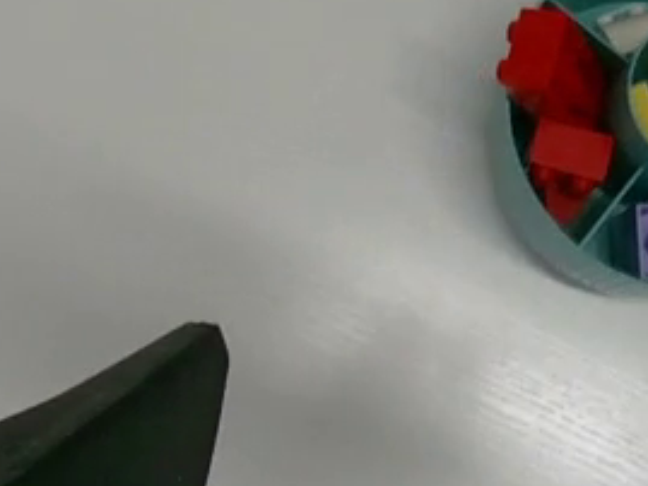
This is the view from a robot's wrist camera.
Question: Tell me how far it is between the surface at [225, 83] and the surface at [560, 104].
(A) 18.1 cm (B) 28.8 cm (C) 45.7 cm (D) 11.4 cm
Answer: A

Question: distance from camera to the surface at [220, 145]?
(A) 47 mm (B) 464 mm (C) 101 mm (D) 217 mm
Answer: B

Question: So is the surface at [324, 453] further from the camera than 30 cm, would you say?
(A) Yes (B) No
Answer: A

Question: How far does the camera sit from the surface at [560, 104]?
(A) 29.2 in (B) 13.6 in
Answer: B

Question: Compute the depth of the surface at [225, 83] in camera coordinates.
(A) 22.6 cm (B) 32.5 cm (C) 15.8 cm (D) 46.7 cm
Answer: D

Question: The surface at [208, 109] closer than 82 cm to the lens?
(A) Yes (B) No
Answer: A

